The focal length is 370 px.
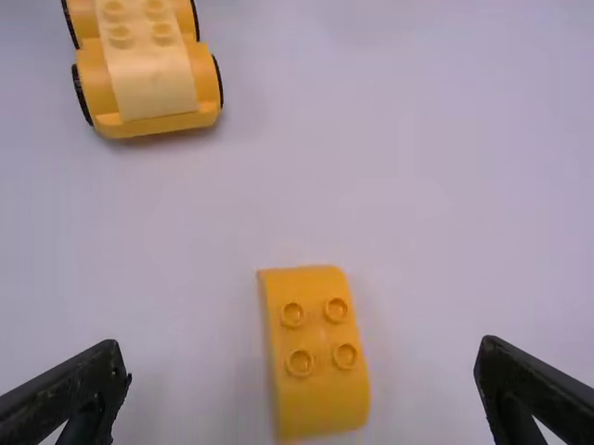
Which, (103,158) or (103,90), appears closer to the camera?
(103,90)

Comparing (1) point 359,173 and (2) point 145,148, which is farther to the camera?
(1) point 359,173

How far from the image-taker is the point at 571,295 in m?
0.183

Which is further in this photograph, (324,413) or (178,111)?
(178,111)

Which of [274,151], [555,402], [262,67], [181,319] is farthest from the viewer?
[262,67]

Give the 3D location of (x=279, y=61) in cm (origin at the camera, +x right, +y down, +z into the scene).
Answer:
(-1.1, -9.9, 21.7)

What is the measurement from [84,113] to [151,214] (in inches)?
1.98

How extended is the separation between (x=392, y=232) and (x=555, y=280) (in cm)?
9.0

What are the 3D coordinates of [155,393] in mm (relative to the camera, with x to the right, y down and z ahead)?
(-50, 59, 127)

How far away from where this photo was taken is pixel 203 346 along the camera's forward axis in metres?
0.137

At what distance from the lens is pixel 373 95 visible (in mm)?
221

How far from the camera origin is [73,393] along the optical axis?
0.246ft

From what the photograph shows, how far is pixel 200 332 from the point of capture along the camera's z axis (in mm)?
139

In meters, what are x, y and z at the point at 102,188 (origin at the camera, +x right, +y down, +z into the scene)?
(-0.085, -0.017, 0.157)

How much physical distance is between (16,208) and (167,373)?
0.301 ft

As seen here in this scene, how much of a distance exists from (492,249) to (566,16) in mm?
281

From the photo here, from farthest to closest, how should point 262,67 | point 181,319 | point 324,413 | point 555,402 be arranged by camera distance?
point 262,67, point 181,319, point 324,413, point 555,402

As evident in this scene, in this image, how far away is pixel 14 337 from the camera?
4.94 inches

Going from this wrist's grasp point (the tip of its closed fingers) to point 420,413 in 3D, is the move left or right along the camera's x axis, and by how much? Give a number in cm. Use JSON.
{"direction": "right", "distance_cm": 4.8}

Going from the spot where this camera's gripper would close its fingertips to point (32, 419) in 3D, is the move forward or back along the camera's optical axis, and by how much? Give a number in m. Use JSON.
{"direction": "back", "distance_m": 0.030}

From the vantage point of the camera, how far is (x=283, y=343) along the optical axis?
12.1cm

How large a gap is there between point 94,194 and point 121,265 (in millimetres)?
36

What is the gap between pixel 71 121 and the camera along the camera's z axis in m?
0.169

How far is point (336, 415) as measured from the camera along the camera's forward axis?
0.119 meters

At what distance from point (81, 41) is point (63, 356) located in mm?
137

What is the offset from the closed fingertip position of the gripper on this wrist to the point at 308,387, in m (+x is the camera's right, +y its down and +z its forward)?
(0.003, 0.017, 0.022)

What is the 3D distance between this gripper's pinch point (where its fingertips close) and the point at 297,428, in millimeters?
37
